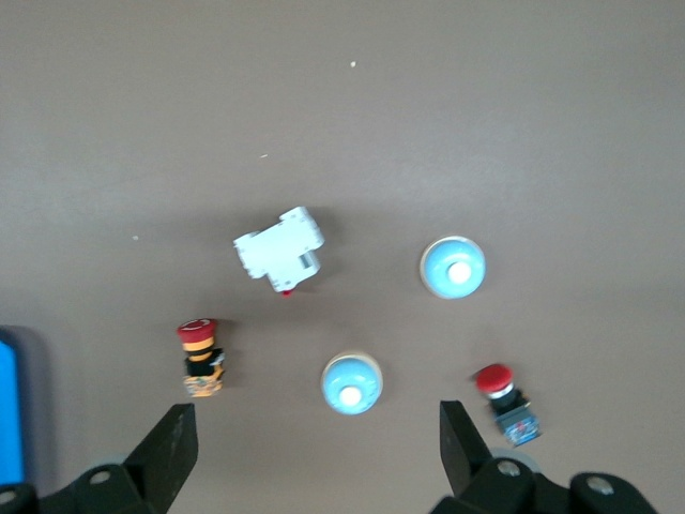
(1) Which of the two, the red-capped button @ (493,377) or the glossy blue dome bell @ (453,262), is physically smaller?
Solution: the red-capped button
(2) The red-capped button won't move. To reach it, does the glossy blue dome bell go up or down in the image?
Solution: down
